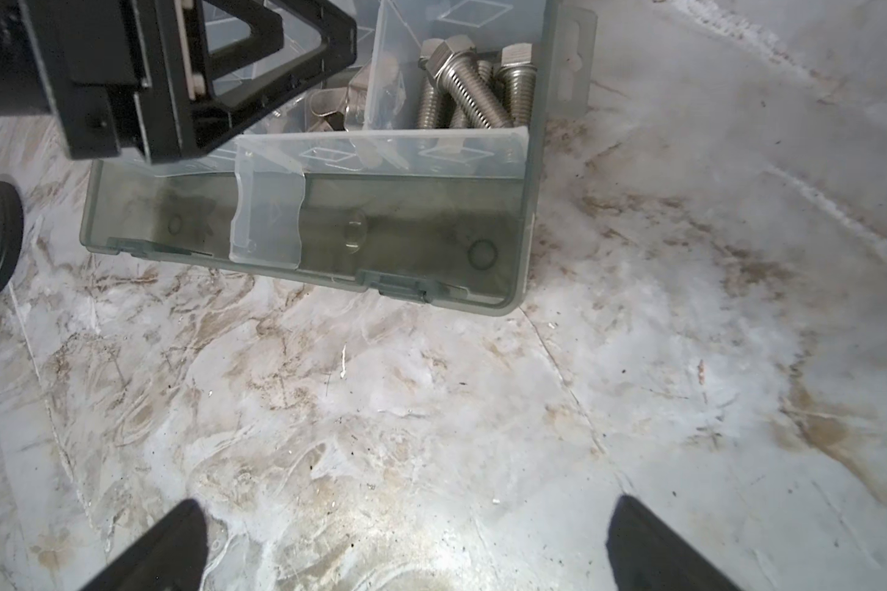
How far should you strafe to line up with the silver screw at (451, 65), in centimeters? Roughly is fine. 2 right
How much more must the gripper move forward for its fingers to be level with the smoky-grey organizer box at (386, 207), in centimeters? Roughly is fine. 17
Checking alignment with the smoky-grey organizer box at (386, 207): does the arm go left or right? left
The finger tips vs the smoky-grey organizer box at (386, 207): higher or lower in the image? lower
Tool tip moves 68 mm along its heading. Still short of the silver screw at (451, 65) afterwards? yes
